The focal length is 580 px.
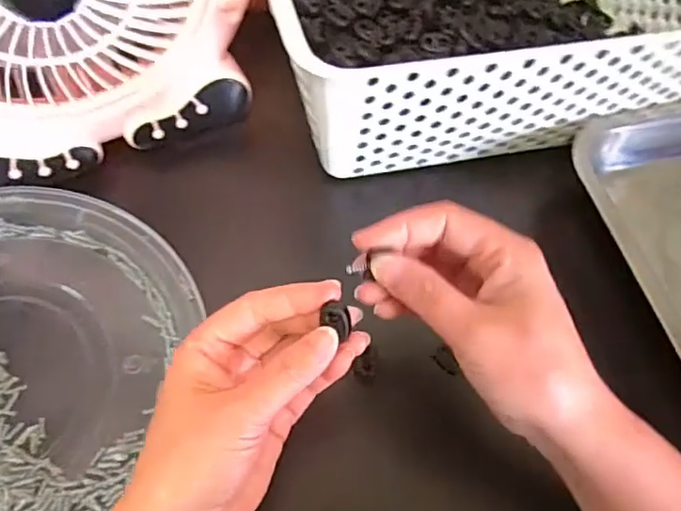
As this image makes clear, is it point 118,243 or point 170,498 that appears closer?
point 170,498

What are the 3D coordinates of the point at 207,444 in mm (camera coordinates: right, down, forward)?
(-54, 77, 236)

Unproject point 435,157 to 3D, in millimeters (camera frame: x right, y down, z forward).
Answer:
(67, -68, 409)

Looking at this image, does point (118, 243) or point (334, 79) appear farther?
point (118, 243)

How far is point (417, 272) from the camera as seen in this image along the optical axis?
0.255m

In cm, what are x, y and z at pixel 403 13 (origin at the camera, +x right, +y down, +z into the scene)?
(4.7, -17.5, 42.5)

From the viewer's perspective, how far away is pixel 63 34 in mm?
337

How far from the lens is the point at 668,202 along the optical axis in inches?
16.50

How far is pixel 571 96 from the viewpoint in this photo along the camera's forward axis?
0.374 metres

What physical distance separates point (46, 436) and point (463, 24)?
378mm

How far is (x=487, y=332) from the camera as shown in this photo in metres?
0.239

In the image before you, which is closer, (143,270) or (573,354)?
(573,354)

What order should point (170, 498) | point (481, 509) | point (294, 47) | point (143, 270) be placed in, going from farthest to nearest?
point (481, 509)
point (143, 270)
point (294, 47)
point (170, 498)

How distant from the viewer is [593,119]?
0.401 metres

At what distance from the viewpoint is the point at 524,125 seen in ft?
1.282

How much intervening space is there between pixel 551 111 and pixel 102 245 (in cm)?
30.4

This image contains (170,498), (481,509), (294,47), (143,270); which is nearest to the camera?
(170,498)

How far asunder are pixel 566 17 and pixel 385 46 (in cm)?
18.8

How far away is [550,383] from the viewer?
236mm

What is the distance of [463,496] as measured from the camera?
452mm

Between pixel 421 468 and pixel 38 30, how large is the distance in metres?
0.399

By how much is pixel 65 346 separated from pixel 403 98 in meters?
0.245

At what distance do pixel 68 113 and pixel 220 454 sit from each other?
0.260 m
